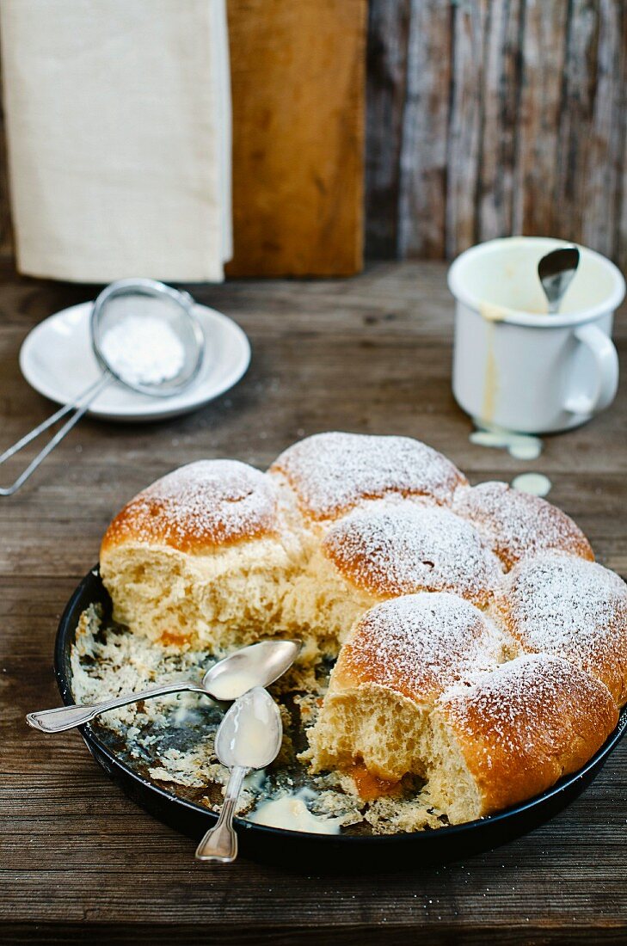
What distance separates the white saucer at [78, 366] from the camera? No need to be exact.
1014 mm.
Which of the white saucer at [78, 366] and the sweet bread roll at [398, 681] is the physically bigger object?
The white saucer.
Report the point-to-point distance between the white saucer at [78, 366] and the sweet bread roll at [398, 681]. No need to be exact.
445 mm.
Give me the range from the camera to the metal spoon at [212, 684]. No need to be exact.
710 mm.
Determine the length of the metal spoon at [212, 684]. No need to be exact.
134 mm.
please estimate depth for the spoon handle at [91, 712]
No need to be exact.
663 mm.
